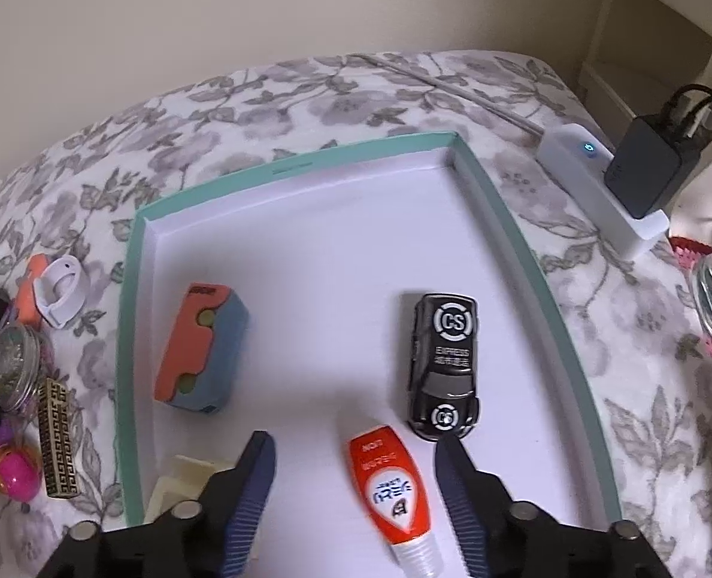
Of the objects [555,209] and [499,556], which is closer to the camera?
[499,556]

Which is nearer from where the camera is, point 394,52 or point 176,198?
point 176,198

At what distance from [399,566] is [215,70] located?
50.4 cm

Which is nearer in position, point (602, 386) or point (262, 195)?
point (602, 386)

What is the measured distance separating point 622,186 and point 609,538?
22.6 centimetres

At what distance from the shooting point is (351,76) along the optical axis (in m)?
0.338

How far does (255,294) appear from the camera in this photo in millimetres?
213

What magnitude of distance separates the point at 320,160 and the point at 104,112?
1.260 ft

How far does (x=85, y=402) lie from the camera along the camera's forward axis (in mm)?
189

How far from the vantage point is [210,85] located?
0.363 m

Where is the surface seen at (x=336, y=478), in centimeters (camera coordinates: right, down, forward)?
(-0.9, 9.0, 16.0)

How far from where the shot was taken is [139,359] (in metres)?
0.188

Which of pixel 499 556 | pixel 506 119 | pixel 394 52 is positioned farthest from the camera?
pixel 394 52

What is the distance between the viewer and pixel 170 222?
0.241 m

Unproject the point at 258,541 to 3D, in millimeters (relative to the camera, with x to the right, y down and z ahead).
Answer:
(-48, 122, 145)

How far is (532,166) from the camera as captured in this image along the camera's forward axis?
0.259 metres

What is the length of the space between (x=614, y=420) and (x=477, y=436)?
87 mm

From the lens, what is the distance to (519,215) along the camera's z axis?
0.234 metres

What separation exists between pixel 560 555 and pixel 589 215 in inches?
9.85

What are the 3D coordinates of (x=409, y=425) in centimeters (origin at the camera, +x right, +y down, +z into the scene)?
(2.6, 6.6, 17.0)

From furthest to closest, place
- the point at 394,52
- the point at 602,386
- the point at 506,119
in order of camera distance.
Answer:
1. the point at 394,52
2. the point at 506,119
3. the point at 602,386

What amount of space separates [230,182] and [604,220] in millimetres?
262

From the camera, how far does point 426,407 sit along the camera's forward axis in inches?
6.14
